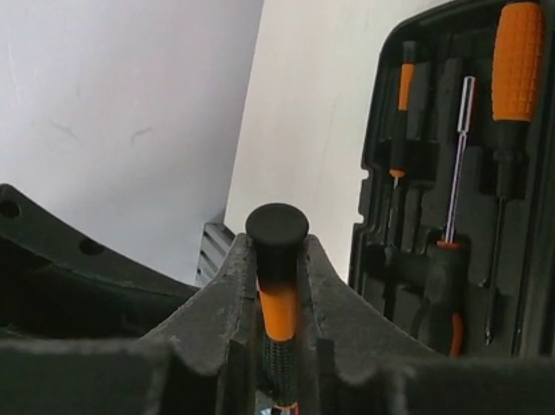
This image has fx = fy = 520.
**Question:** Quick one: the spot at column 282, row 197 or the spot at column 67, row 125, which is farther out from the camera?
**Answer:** That's the spot at column 67, row 125.

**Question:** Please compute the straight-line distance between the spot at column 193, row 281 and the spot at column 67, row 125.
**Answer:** Somewhere around 29.7 cm.

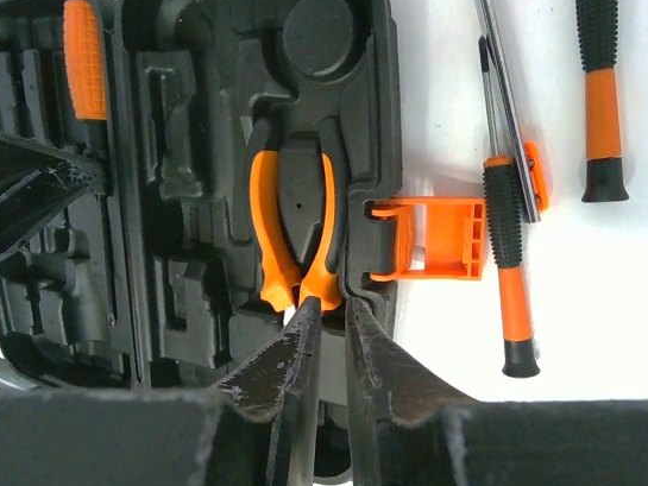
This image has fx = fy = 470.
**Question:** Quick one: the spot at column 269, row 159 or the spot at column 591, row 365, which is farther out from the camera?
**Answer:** That's the spot at column 269, row 159.

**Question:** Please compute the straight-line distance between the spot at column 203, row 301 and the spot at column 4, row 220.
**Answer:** Somewhere around 10.3 cm.

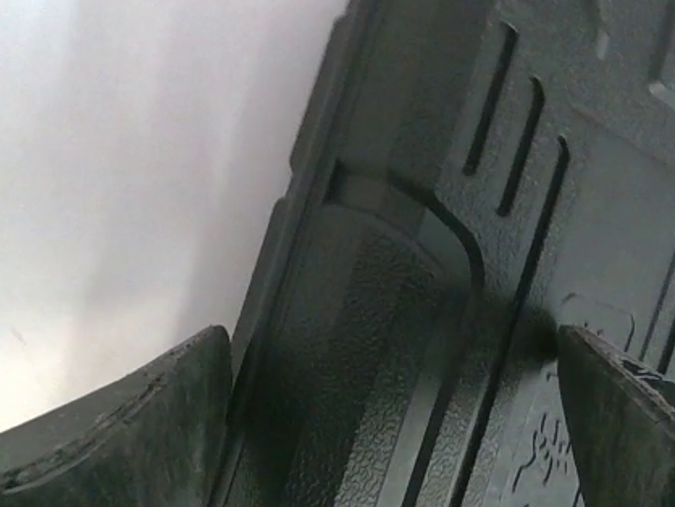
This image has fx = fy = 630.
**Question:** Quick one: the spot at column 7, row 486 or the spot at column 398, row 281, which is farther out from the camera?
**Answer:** That's the spot at column 398, row 281.

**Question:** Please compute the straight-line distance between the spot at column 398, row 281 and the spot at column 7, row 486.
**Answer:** Somewhere around 7.1 cm.

